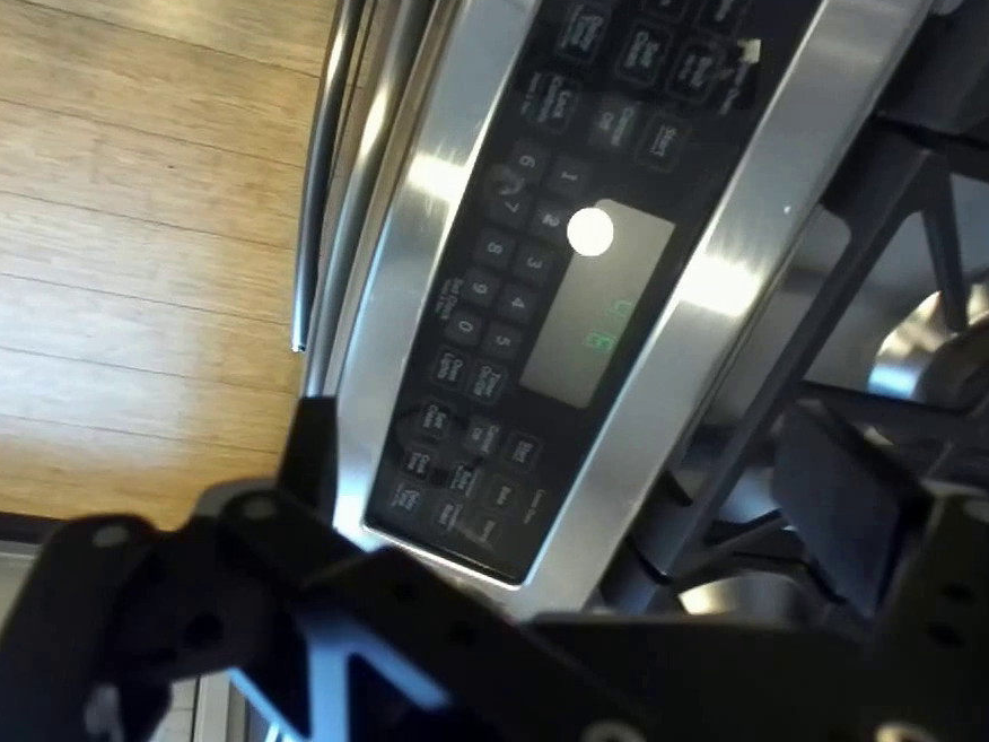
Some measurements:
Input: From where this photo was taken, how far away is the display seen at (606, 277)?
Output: The depth is 13.1 in.
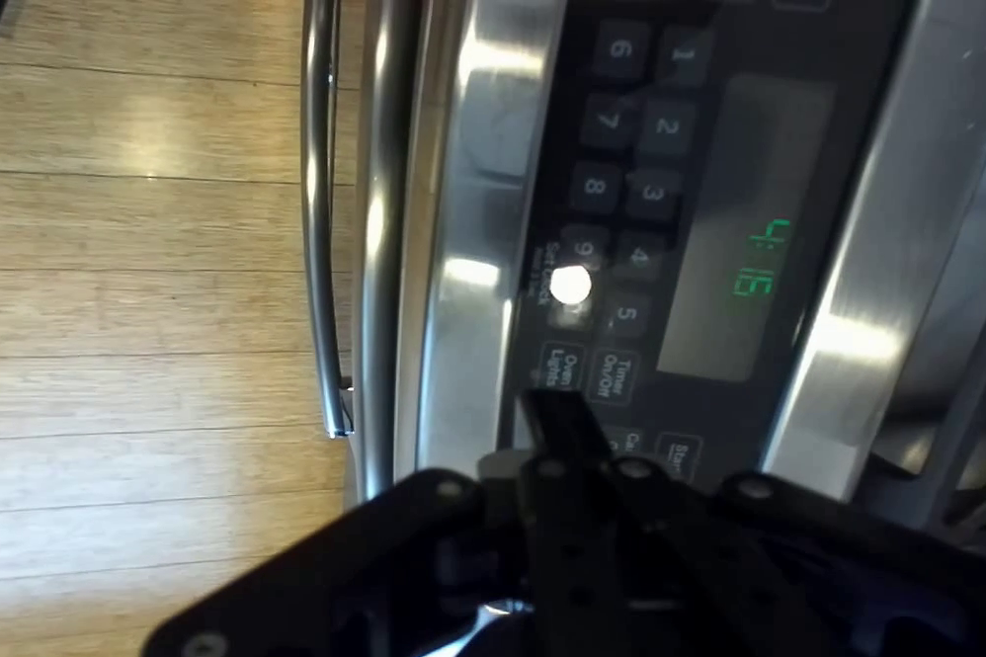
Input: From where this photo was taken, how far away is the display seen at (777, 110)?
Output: The depth is 8.0 in.
